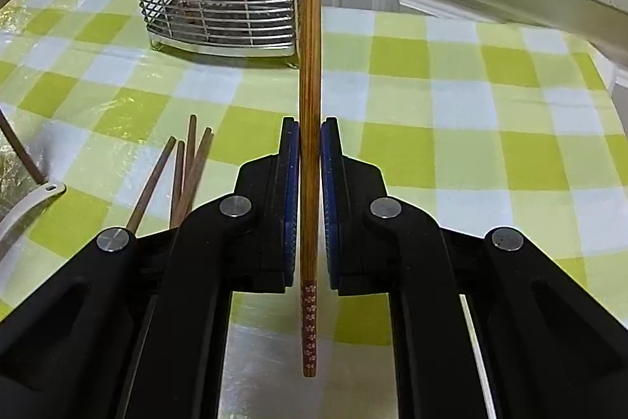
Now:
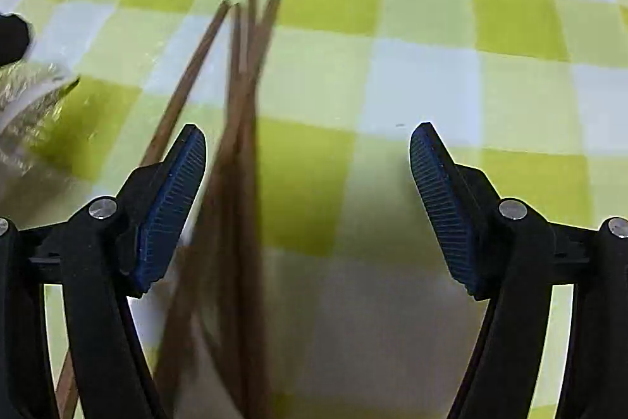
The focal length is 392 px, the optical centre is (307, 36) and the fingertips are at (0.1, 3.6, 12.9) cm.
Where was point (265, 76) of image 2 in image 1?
[197, 198]
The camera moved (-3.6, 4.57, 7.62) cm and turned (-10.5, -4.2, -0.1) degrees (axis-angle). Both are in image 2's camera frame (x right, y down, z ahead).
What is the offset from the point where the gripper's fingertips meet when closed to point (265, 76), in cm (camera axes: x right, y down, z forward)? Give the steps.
Match in image 1: (197, 198)
Lens distortion: too large to triangulate
Depth ≈ 19.3 cm
Right of the camera = (x − centre x) × depth / focal length = (265 − 307) × 19.3 / 392 = -2.1 cm
Down from the camera = (y − centre y) × depth / focal length = (76 − 36) × 19.3 / 392 = 2.0 cm
Offset = (right, down, depth) − fingertips = (-2.1, 2.0, 19.3) − (0.1, 3.6, 12.9) = (-2.2, -1.6, 6.4) cm
Is that point where the fingertips would close? no
